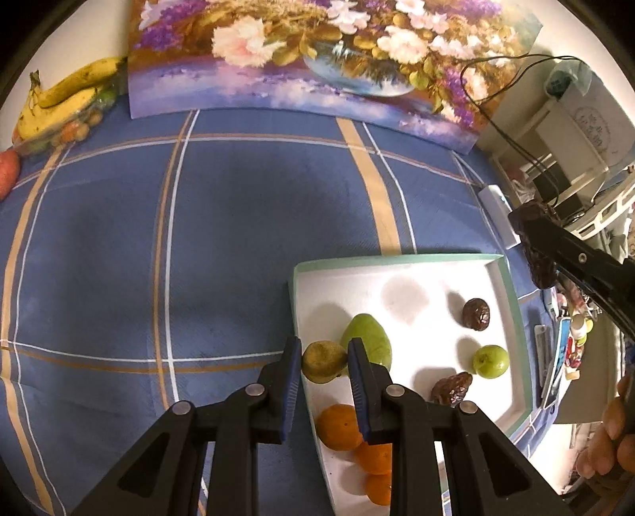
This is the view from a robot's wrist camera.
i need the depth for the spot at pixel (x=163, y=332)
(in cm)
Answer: 15.2 cm
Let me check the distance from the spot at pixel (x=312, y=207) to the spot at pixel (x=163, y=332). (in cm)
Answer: 17.0 cm
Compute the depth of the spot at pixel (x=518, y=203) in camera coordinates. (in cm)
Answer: 43.4 cm
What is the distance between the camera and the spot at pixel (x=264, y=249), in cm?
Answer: 19.7 cm
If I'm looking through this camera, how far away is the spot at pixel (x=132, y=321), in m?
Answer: 0.145 m
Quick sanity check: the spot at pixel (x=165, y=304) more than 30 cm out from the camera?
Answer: No
